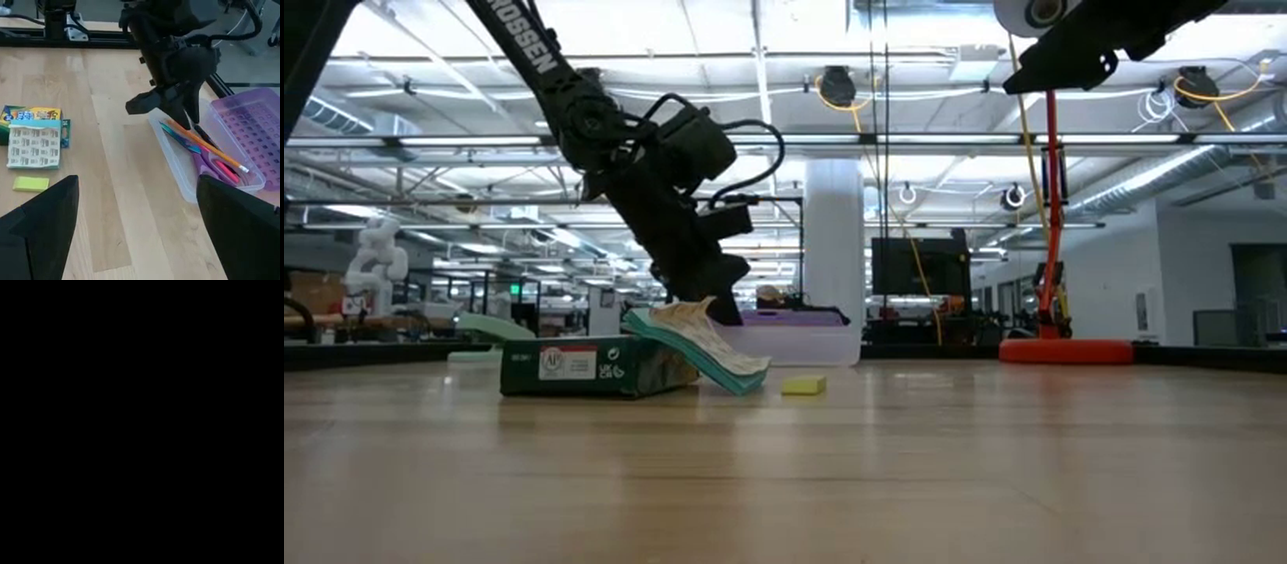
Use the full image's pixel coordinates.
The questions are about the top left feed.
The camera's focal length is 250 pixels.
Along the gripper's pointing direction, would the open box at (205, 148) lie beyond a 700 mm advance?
No.
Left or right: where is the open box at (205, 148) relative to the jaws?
right
